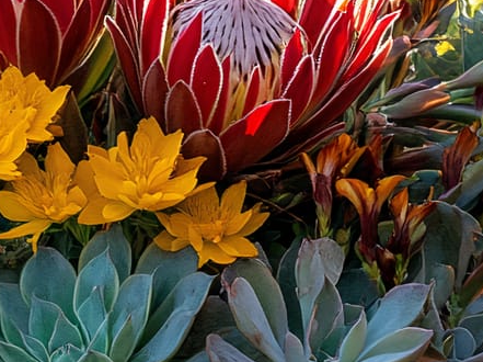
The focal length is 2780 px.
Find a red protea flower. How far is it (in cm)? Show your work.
Location: (249, 55)
Opposite edges: (114, 45), (387, 58)
Size in pixels = sqrt((387 - 114)^2 + (58 - 45)^2) = 273 px
Physical size: about 13.6 cm
Depth = focal length * physical size / size in pixels = 2780 * 13.6 / 273 = 138.5 cm
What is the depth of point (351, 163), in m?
1.409
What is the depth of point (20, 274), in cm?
141.0
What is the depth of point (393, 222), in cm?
140.6
